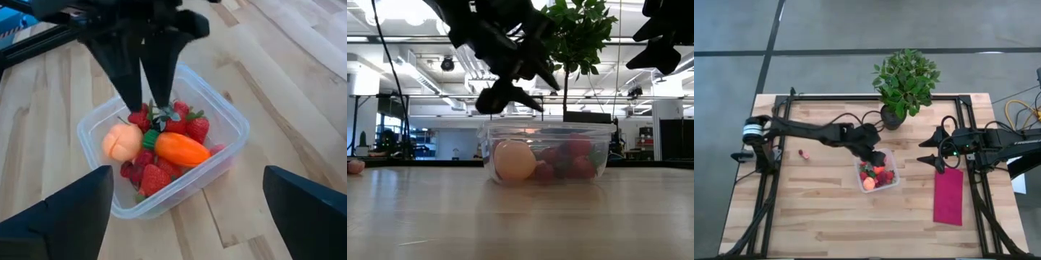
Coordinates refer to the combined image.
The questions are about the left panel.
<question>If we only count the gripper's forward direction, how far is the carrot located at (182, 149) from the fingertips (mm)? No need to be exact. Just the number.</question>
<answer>195</answer>
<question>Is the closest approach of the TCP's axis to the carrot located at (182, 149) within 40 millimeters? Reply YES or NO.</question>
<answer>NO</answer>
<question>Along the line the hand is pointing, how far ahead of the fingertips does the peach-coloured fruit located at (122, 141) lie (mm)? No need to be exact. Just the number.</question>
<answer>220</answer>
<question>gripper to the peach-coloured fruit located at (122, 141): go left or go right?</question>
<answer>left</answer>
